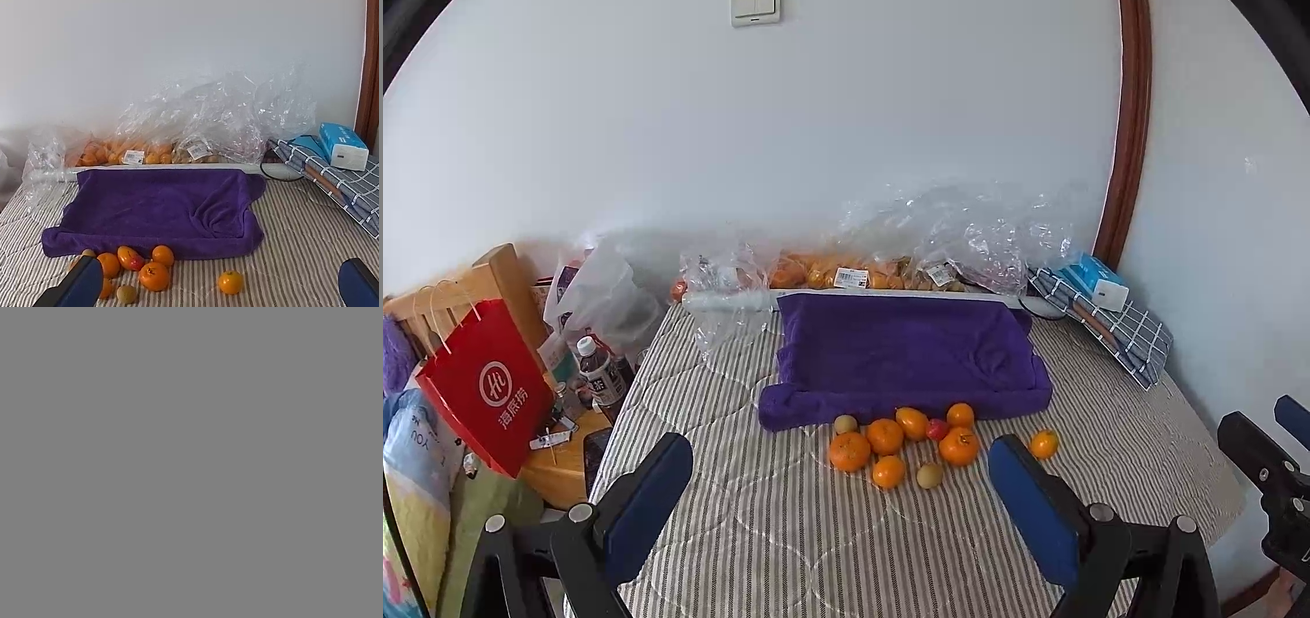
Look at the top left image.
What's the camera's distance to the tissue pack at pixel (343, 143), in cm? It's about 52.7 cm away.
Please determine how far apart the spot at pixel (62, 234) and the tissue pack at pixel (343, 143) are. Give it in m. Straight line: 0.575 m.
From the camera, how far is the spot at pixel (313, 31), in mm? It's about 617 mm away.
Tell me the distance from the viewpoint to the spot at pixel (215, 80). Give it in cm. About 67.5 cm.
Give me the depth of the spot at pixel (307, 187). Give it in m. About 0.553 m.
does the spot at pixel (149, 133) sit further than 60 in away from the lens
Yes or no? No.
